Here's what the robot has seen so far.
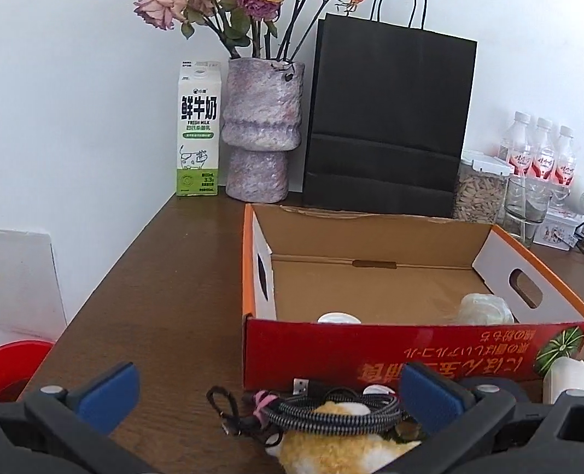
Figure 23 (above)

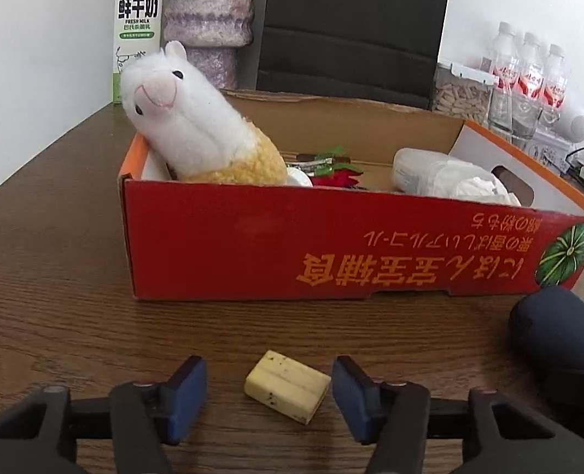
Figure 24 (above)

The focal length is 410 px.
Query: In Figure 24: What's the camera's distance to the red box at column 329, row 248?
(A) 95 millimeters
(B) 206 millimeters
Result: (B) 206 millimeters
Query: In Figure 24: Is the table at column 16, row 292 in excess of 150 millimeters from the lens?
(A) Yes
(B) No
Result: (A) Yes
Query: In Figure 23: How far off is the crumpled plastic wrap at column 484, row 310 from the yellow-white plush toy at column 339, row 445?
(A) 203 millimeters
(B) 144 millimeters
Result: (A) 203 millimeters
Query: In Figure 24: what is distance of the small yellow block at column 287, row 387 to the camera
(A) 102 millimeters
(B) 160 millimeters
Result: (B) 160 millimeters
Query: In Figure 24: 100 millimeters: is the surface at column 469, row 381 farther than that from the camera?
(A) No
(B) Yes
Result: (B) Yes
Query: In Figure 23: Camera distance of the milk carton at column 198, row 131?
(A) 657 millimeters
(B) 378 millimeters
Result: (A) 657 millimeters
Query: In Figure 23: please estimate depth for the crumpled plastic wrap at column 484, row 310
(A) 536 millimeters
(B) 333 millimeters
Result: (B) 333 millimeters
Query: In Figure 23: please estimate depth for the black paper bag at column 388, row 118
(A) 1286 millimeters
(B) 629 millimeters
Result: (B) 629 millimeters
